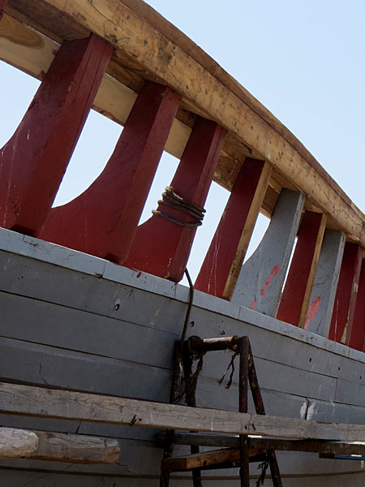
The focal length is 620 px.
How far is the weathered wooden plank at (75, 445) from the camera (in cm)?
223.2
